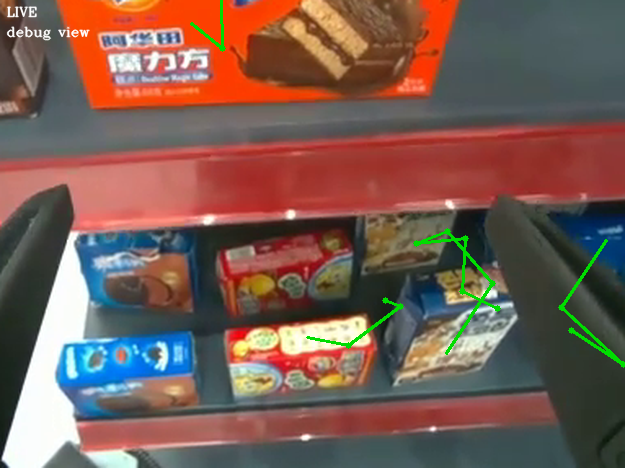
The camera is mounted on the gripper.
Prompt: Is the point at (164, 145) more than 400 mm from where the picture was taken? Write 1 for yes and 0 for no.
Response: 0

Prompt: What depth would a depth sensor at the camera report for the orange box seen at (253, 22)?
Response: 231 mm from the camera.

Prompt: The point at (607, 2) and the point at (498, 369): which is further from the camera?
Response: My answer is the point at (498, 369).

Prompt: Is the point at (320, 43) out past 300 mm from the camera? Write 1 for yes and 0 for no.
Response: 0

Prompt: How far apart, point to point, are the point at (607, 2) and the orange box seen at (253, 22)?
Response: I'd say 238 mm.

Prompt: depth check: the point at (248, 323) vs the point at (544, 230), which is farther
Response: The point at (248, 323) is further away.

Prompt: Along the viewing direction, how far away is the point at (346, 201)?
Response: Roughly 275 mm from the viewpoint.

